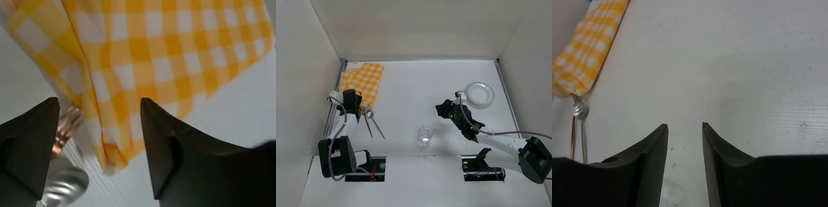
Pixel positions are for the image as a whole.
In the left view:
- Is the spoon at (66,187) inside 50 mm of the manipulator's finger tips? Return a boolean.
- False
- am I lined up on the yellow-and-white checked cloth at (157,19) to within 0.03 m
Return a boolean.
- False
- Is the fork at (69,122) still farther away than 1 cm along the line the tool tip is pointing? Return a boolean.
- True
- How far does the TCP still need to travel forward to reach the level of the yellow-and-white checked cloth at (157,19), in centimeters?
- Around 12.7 cm.
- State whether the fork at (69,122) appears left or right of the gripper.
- Left.
